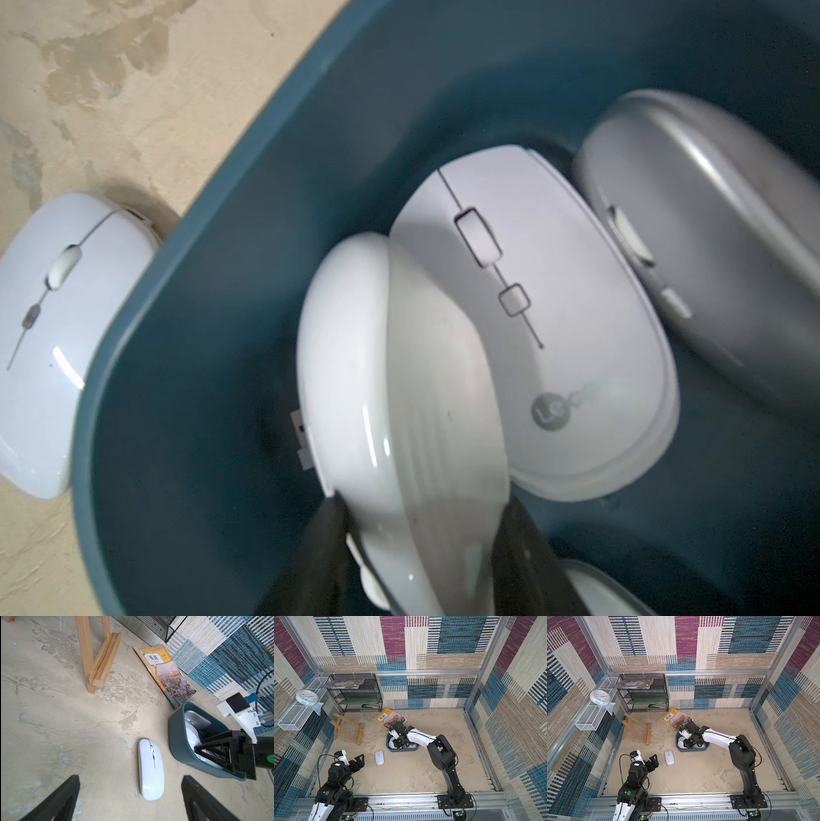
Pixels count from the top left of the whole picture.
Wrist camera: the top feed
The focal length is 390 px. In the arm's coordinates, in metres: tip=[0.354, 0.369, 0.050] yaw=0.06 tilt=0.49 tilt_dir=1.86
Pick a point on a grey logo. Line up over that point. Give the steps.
Grey logo: at (551, 412)
Spot straight below the gripper: (424, 522)
Offset right in the picture: about 0.032 m
Offset up in the picture: about 0.023 m
Picture right, in the arm's axes = (cos(yaw), sin(yaw)) = (cos(0.06), sin(0.06)) = (0.998, 0.060)
Picture up, in the arm's axes = (-sin(yaw), cos(yaw)) = (-0.060, 0.998)
Move = offset right * picture right + offset up * picture up = 0.032 * (0.998, 0.060) + 0.023 * (-0.060, 0.998) = (0.031, 0.025) m
Goal = tip + move = (0.354, 0.369) + (0.031, 0.025) = (0.385, 0.394) m
Length of the move = sqrt(0.031^2 + 0.025^2) = 0.040 m
Lined up before moving (within 0.02 m)? 0.040 >= 0.02, so no
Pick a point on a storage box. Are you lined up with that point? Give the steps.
Storage box: at (233, 195)
Spot straight below the gripper: (424, 522)
Offset right in the picture: about -0.036 m
Offset up in the picture: about 0.069 m
Picture right, in the arm's axes = (cos(yaw), sin(yaw)) = (cos(0.06), sin(0.06)) = (0.998, 0.060)
Picture up, in the arm's axes = (-sin(yaw), cos(yaw)) = (-0.060, 0.998)
Move = offset right * picture right + offset up * picture up = -0.036 * (0.998, 0.060) + 0.069 * (-0.060, 0.998) = (-0.040, 0.067) m
Goal = tip + move = (0.354, 0.369) + (-0.040, 0.067) = (0.314, 0.436) m
Length of the move = sqrt((-0.040)^2 + 0.067^2) = 0.078 m
Lined up (within 0.02 m)? 0.078 >= 0.02, so no
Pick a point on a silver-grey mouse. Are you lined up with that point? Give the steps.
Silver-grey mouse: at (775, 256)
Spot straight below the gripper: (424, 522)
Offset right in the picture: about 0.070 m
Offset up in the picture: about 0.059 m
Picture right, in the arm's axes = (cos(yaw), sin(yaw)) = (cos(0.06), sin(0.06)) = (0.998, 0.060)
Picture up, in the arm's axes = (-sin(yaw), cos(yaw)) = (-0.060, 0.998)
Move = offset right * picture right + offset up * picture up = 0.070 * (0.998, 0.060) + 0.059 * (-0.060, 0.998) = (0.066, 0.063) m
Goal = tip + move = (0.354, 0.369) + (0.066, 0.063) = (0.420, 0.432) m
Length of the move = sqrt(0.066^2 + 0.063^2) = 0.091 m
Lined up (within 0.02 m)? 0.091 >= 0.02, so no
